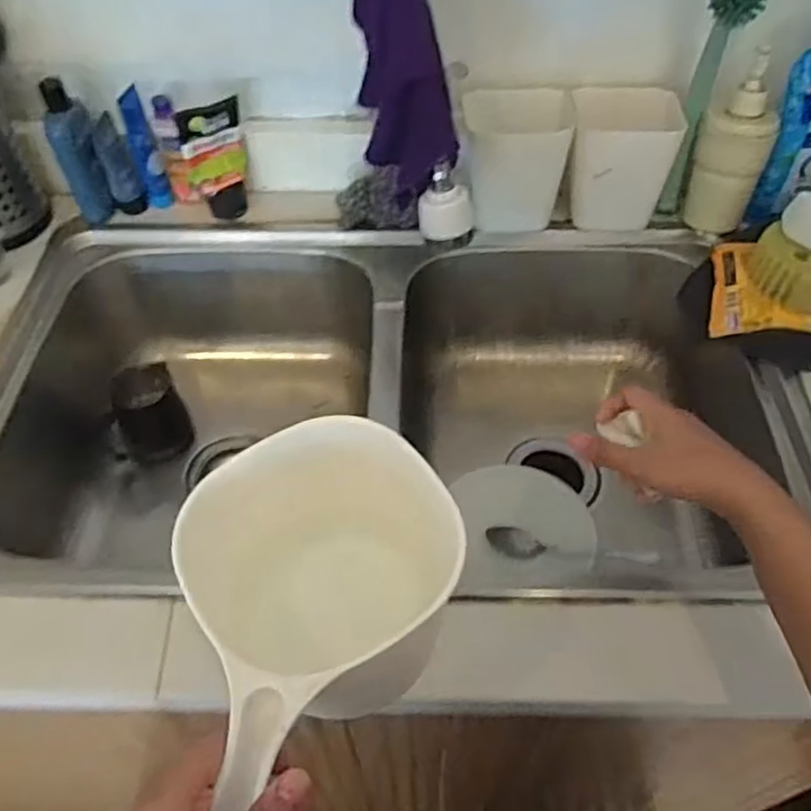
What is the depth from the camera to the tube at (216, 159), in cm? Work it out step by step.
Edge pixels: (209, 104), (229, 222)
Actual span parallel to the image plane ≈ 13.8 cm
Apparent span = √((229 - 209)² + (222 - 104)²) = 120 px
Focal length ≈ 700 px
Distance from the camera = focal length × actual span / apparent span = 700 × 13.8 / 120 = 80.5 cm
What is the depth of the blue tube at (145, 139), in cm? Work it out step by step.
Edge pixels: (123, 90), (165, 208)
Actual span parallel to the image plane ≈ 14.4 cm
Apparent span = √((165 - 123)² + (208 - 90)²) = 125 px
Distance from the camera = focal length × actual span / apparent span = 700 × 14.4 / 125 = 80.6 cm
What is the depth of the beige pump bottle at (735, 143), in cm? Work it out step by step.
Edge pixels: (766, 50), (704, 237)
Actual span parallel to the image plane ≈ 21.3 cm
Apparent span = √((766 - 704)² + (237 - 50)²) = 197 px
Distance from the camera = focal length × actual span / apparent span = 700 × 21.3 / 197 = 75.7 cm
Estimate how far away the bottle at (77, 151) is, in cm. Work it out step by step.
Edge pixels: (53, 77), (95, 226)
Actual span parallel to the image plane ≈ 17.7 cm
Apparent span = √((95 - 53)² + (226 - 77)²) = 155 px
Distance from the camera = focal length × actual span / apparent span = 700 × 17.7 / 155 = 79.9 cm
